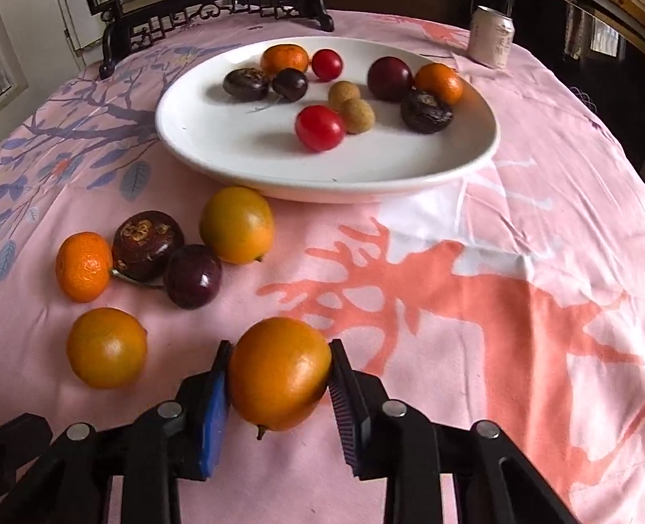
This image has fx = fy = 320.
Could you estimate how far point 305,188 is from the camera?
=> 14.0 centimetres.
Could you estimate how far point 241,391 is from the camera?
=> 9.4 centimetres.
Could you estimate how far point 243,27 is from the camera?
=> 43.6 centimetres.
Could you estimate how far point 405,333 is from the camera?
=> 13.9 centimetres.
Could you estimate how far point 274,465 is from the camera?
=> 10.5 centimetres.
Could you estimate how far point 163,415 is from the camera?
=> 7.0 centimetres.
